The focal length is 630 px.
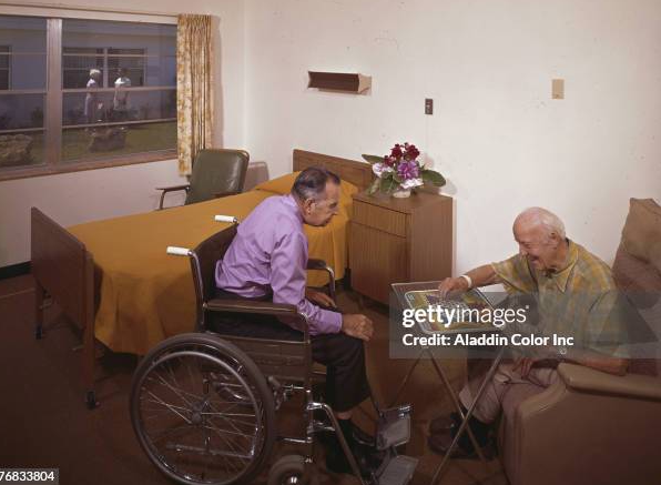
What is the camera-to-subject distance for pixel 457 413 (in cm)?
275

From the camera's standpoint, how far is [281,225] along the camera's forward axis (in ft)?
7.60

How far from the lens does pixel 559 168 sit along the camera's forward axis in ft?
11.4

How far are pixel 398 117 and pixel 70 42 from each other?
2.67 metres

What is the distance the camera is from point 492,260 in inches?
157

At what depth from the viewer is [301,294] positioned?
232 centimetres

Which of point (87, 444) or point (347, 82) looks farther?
point (347, 82)

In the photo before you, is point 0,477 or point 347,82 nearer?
point 0,477

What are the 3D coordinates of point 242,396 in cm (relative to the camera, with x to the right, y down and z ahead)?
(-35, 61, 249)

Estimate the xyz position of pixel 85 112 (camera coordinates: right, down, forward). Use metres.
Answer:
(-2.05, -1.09, 5.25)

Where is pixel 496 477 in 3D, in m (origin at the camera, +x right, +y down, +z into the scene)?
(0.66, 0.94, 2.50)

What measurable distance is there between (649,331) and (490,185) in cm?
177

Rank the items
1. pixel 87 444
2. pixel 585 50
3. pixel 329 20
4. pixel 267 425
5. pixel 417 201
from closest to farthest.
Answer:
pixel 267 425 → pixel 87 444 → pixel 585 50 → pixel 417 201 → pixel 329 20

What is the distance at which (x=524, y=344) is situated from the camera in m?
2.42

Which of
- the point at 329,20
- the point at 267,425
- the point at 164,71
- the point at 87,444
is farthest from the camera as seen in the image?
the point at 164,71

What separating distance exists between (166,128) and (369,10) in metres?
2.53

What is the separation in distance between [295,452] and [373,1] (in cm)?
312

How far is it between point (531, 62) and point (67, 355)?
308 cm

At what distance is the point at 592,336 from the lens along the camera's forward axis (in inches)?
84.3

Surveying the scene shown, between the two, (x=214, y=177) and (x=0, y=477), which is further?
(x=214, y=177)

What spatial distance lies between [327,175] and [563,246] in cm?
91

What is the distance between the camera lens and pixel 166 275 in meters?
3.25

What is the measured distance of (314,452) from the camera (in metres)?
2.68
